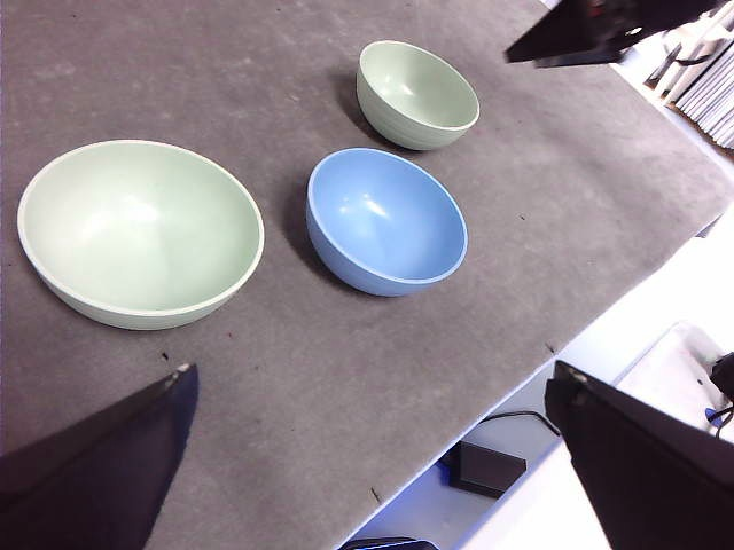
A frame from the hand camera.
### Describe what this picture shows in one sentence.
Two pale green bowls and a blue bowl sit on a gray-brown surface, with dark gripper parts at the edges of the view.

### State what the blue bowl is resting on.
A gray-brown surface

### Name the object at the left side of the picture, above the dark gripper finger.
A pale green bowl

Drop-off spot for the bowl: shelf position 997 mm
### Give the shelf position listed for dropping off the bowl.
The listed shelf position for the bowl is 997 mm.

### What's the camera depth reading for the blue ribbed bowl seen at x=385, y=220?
47.5 cm

